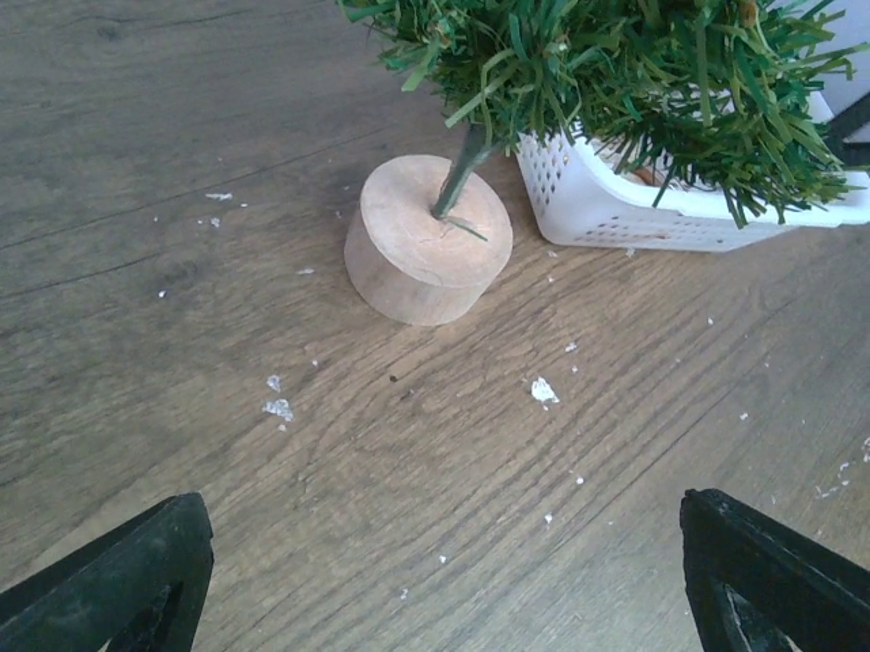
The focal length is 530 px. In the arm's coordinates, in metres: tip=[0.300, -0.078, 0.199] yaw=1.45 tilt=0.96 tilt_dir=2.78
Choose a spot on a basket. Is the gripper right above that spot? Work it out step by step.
Basket: at (585, 204)
Going straight down, the gripper lands at: (318, 578)
Offset right in the image ~ 0.136 m
Offset up in the image ~ 0.212 m
Image right, in the arm's axes = (cos(yaw), sin(yaw)) = (cos(1.45), sin(1.45)) = (0.121, 0.993)
Image up, in the arm's axes = (-sin(yaw), cos(yaw)) = (-0.993, 0.121)
Move = offset right * image right + offset up * image up = 0.136 * (0.121, 0.993) + 0.212 * (-0.993, 0.121) = (-0.194, 0.161) m
Goal = tip + move = (0.300, -0.078) + (-0.194, 0.161) = (0.106, 0.083) m
Distance to move = sqrt((-0.194)**2 + 0.161**2) = 0.252 m
Lined up (within 0.02 m)? 0.252 >= 0.02, so no
